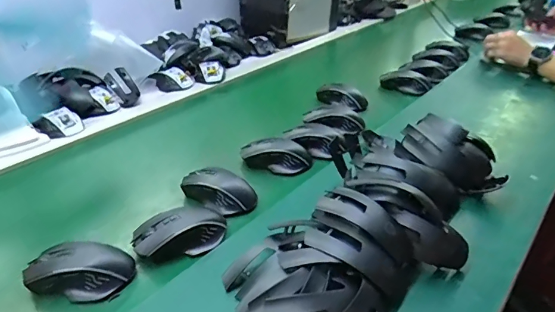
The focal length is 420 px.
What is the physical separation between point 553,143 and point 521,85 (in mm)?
278

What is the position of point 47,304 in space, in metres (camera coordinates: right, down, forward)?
(-0.261, 0.169, 0.475)

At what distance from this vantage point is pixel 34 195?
2.750ft

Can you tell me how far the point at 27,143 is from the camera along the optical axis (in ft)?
2.461

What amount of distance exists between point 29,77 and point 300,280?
81.9 cm

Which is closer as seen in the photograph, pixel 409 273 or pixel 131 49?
pixel 409 273

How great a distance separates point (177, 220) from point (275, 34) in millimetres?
904

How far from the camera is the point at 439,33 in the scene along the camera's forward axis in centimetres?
148.3

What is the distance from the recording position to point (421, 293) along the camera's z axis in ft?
1.567

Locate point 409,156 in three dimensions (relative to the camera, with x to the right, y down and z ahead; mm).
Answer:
(205, 1, 648)

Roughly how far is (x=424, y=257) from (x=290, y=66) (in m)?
1.281

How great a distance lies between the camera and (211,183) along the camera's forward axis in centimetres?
59.2

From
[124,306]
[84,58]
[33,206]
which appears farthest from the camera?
[84,58]

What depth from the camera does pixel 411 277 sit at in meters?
0.474

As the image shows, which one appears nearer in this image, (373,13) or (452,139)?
(452,139)

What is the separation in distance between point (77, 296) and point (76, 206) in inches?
18.31

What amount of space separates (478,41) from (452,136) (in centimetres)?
91.4

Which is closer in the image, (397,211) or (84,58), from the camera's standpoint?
(397,211)

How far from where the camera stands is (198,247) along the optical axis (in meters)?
0.524

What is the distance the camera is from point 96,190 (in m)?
0.899

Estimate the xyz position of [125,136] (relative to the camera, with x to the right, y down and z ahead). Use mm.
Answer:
(-327, -43, 902)

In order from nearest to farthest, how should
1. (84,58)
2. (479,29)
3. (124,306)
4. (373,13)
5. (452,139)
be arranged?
(124,306) → (452,139) → (84,58) → (479,29) → (373,13)

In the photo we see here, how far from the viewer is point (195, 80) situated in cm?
102.3
